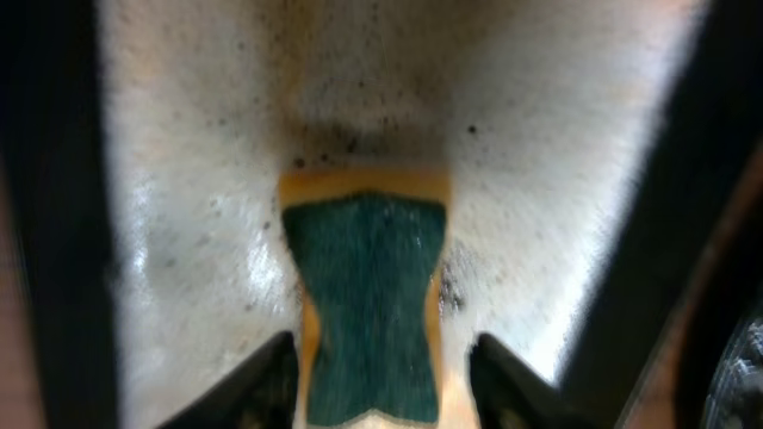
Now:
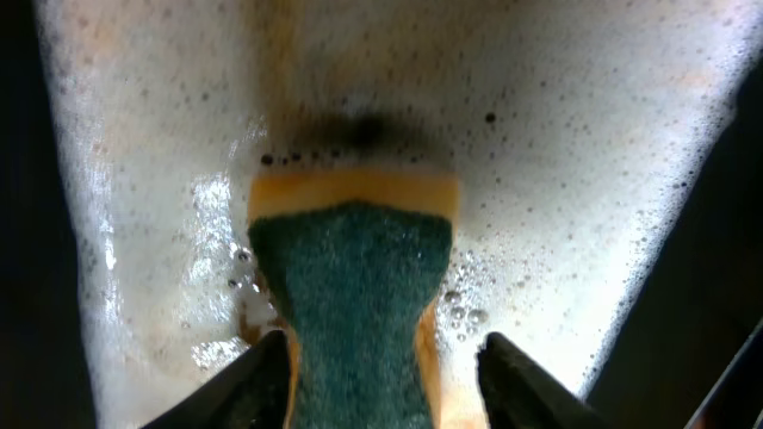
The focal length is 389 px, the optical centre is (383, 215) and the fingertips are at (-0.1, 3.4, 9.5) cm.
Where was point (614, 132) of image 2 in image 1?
[571, 142]
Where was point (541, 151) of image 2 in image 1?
[514, 161]
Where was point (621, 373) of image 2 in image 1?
[593, 351]
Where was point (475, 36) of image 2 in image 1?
[451, 65]
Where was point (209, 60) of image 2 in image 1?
[228, 90]
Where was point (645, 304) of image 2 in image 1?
[607, 290]
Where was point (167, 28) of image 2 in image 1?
[196, 60]
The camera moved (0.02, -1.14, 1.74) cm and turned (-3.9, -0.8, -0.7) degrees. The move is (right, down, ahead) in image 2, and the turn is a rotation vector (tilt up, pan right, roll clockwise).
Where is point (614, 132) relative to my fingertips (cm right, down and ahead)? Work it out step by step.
Match in image 1: (571, 142)
Lens distortion: small
Corrected for the turn = (571, 142) rotated by (3.9, 0.8, 0.7) degrees = (582, 116)
Shift in x = 582 - 614 = -32 px
Pixels from centre = 582 - 383 = 199 px
Depth = (focal length * move right - pixels from centre * move ahead) / shift = (389 * 0.02 - 199 * 1.74) / (-32) = (7.78 - 346.26) / (-32) = -338.48 / (-32) = 10.6 cm
Right of the camera = (x - centre x) * depth / focal length = (614 - 383) * 10.6 / 389 = 6.3 cm
Down from the camera = (y - centre y) * depth / focal length = (132 - 215) * 10.6 / 389 = -2.3 cm
From the fingertips = (right, down, depth) - fingertips = (6.3, -2.3, 10.6) - (-0.1, 3.4, 9.5) = (6.4, -5.7, 1.1) cm
Would closing now pinch that exact spot? no
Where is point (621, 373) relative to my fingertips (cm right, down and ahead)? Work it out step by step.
Match in image 1: (593, 351)
Lens distortion: small
Corrected for the turn = (593, 351) rotated by (3.9, 0.8, 0.7) degrees = (594, 325)
Shift in y = 325 - 373 = -48 px
Pixels from centre = 325 - 215 = 110 px
Depth = (focal length * move down - pixels from centre * move ahead) / shift = (389 * (-1.14) - 110 * 1.74) / (-48) = (-443.46 - 191.4) / (-48) = -634.86 / (-48) = 13.2 cm
Right of the camera: about 8.2 cm
Down from the camera: about 5.5 cm
From the fingertips = (right, down, depth) - fingertips = (8.2, 5.5, 13.2) - (-0.1, 3.4, 9.5) = (8.3, 2.1, 3.7) cm
Would closing now pinch that exact spot? no
